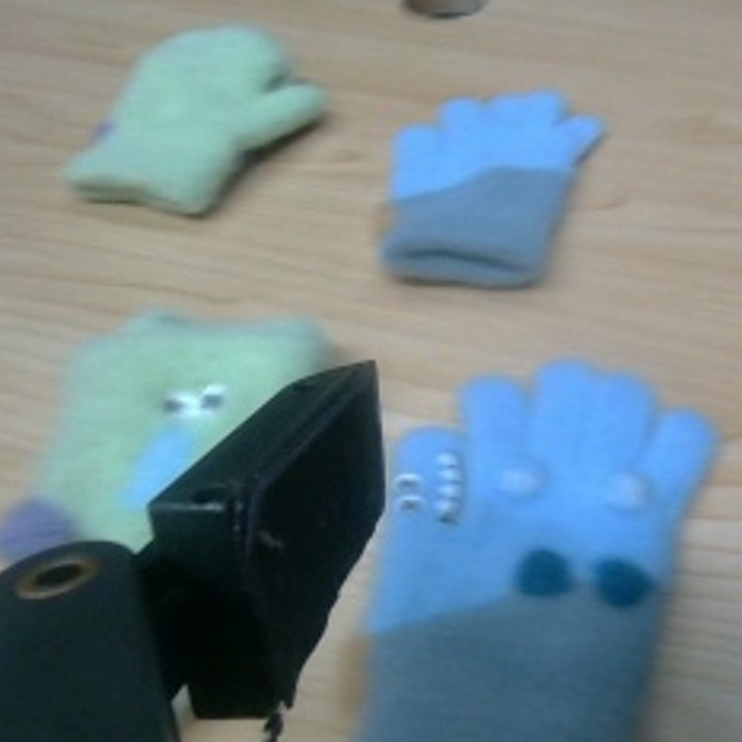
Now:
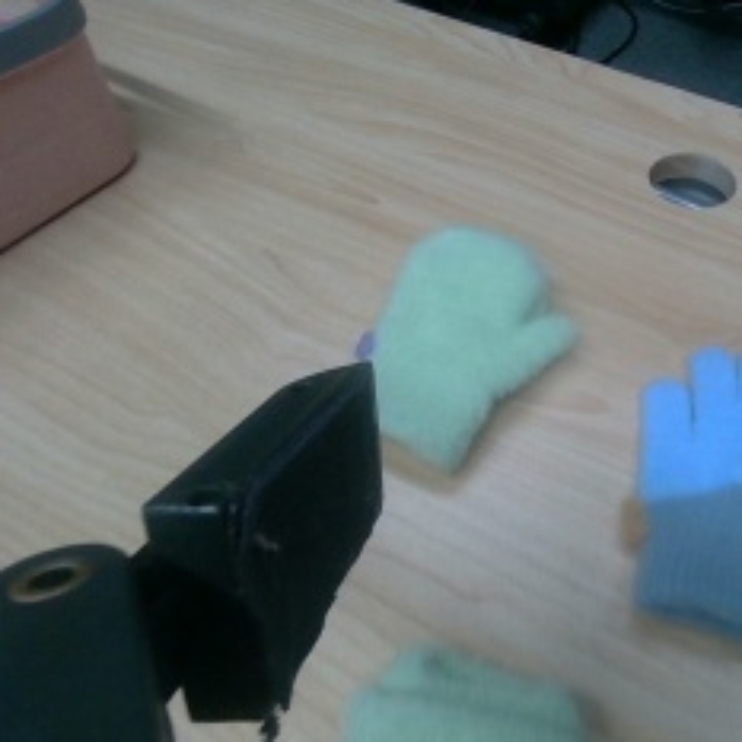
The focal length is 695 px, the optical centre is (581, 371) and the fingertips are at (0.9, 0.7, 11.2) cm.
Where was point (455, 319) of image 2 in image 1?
[194, 91]
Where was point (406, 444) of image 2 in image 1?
[142, 186]
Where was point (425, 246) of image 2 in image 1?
[163, 46]
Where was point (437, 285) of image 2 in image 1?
[176, 70]
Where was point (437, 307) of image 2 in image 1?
[176, 87]
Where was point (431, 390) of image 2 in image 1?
[167, 144]
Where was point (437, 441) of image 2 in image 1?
[175, 179]
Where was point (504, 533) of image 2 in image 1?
[260, 252]
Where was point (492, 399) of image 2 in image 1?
[236, 149]
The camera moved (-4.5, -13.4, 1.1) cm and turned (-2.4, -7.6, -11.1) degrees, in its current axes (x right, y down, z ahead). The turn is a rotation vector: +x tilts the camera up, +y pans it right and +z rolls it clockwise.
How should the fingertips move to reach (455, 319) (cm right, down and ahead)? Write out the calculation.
Match in image 1: (194, 91)
Lens distortion: small
Corrected for the turn = (194, 91) rotated by (2.4, 7.6, 11.1) degrees = (360, 15)
Parallax in y = 15 − 319 = -304 px
Pixels from centre = 15 − 371 = -356 px
Depth = (focal length × move down − pixels from centre × move ahead) / parallax = (695 × (-13.4) − (-356) × 1.1) / (-304) = (-9313 − (-391.6)) / (-304) = -8921.4 / (-304) = 29.3 cm
Right of the camera = (x − centre x) × depth / focal length = (455 − 581) × 29.3 / 695 = -5.3 cm
Down from the camera = (y − centre y) × depth / focal length = (319 − 371) × 29.3 / 695 = -2.2 cm
From the fingertips = (right, down, depth) − fingertips = (-5.3, -2.2, 29.3) − (0.9, 0.7, 11.2) = (-6.2, -2.9, 18.1) cm
Between the fingers? no
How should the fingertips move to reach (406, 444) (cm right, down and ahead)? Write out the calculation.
Match in image 1: (142, 186)
Lens distortion: small
Corrected for the turn = (142, 186) rotated by (2.4, 7.6, 11.1) degrees = (299, 100)
Parallax in y = 100 − 444 = -344 px
Pixels from centre = 100 − 371 = -271 px
Depth = (focal length × move down − pixels from centre × move ahead) / parallax = (695 × (-13.4) − (-271) × 1.1) / (-344) = (-9313 − (-298.1)) / (-344) = -9014.9 / (-344) = 26.2 cm
Right of the camera = (x − centre x) × depth / focal length = (406 − 581) × 26.2 / 695 = -6.6 cm
Down from the camera = (y − centre y) × depth / focal length = (444 − 371) × 26.2 / 695 = 2.8 cm
From the fingertips = (right, down, depth) − fingertips = (-6.6, 2.8, 26.2) − (0.9, 0.7, 11.2) = (-7.5, 2.1, 15.0) cm
Between the fingers? no
